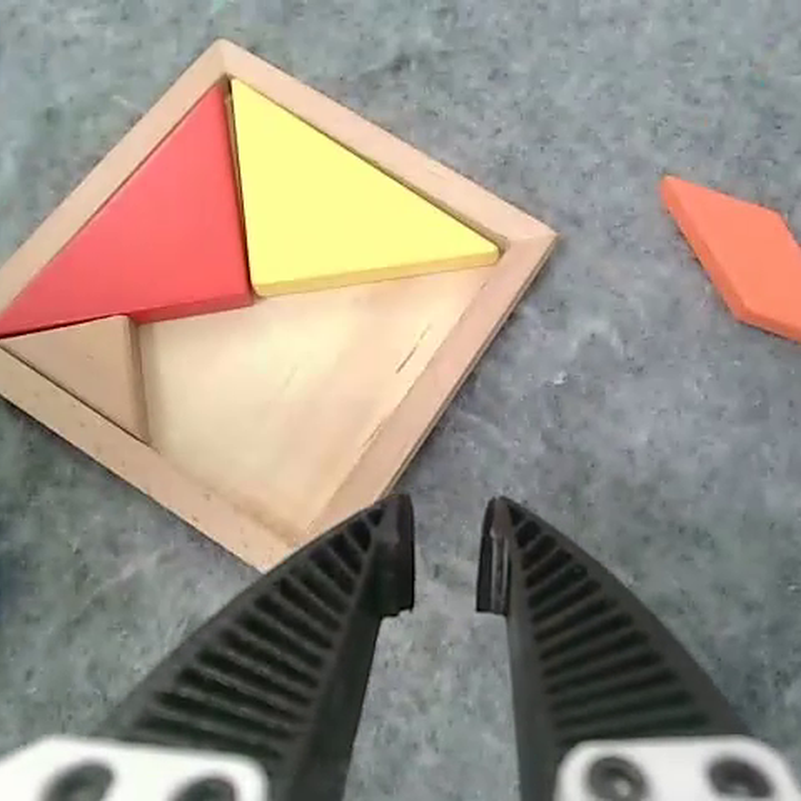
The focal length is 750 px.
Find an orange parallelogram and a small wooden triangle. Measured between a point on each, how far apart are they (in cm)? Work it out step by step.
Orange parallelogram: at (760, 266), depth: about 22.0 cm
Small wooden triangle: at (95, 367), depth: about 20.1 cm
Gap in the image plane: about 18.6 cm
Depth gap = 22.0 - 20.1 = 1.9 cm
Total distance = sqrt(gap in the image plane^2 + depth gap^2) = sqrt(18.6^2 + 1.9^2) = 18.7 cm
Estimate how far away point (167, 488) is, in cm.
19.5
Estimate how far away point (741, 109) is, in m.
0.24
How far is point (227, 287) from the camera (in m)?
0.21
